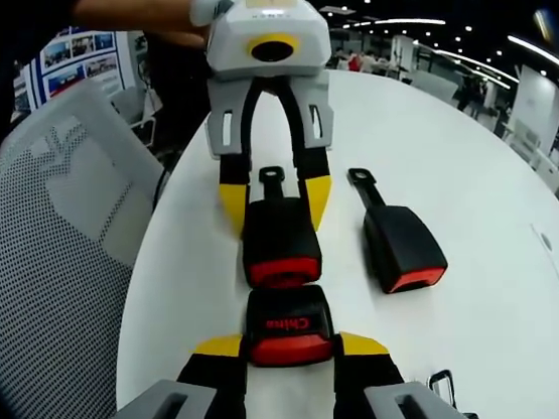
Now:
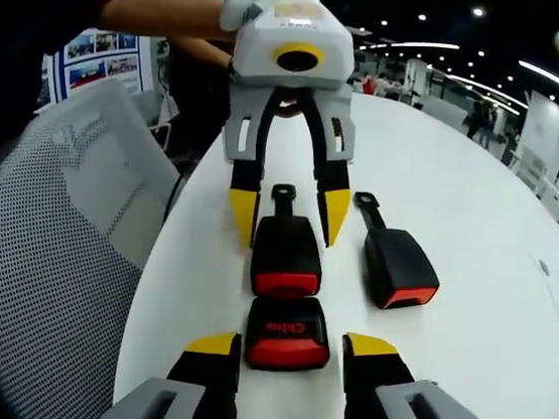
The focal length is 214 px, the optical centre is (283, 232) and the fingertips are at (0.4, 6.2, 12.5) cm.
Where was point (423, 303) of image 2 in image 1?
[431, 285]
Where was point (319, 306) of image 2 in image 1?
[322, 294]
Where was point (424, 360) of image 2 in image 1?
[433, 346]
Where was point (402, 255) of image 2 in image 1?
[405, 234]
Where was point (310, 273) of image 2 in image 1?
[309, 257]
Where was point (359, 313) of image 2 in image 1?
[363, 299]
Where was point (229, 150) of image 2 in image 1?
[214, 145]
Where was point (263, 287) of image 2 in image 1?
[259, 278]
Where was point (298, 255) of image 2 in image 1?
[294, 239]
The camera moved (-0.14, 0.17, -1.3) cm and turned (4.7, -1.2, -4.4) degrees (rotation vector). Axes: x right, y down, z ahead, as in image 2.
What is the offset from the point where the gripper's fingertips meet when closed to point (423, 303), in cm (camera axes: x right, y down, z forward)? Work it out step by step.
Same point in image 1: (431, 285)
Lens distortion: too large to triangulate
Estimated depth ≈ 14.6 cm
Right of the camera ≈ 11.9 cm
Down from the camera ≈ 6.1 cm
Offset = (right, down, depth) − fingertips = (11.9, 6.1, 14.6) − (0.4, 6.2, 12.5) = (11.5, -0.1, 2.1) cm
Would the fingertips close on that exact spot? no
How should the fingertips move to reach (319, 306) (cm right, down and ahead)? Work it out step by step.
Same point in image 1: (322, 294)
Lens distortion: too large to triangulate
Estimated depth ≈ 13.2 cm
Right of the camera ≈ 2.4 cm
Down from the camera ≈ 4.8 cm
Offset = (right, down, depth) − fingertips = (2.4, 4.8, 13.2) − (0.4, 6.2, 12.5) = (2.0, -1.4, 0.7) cm
Would the fingertips close on that exact spot? maybe
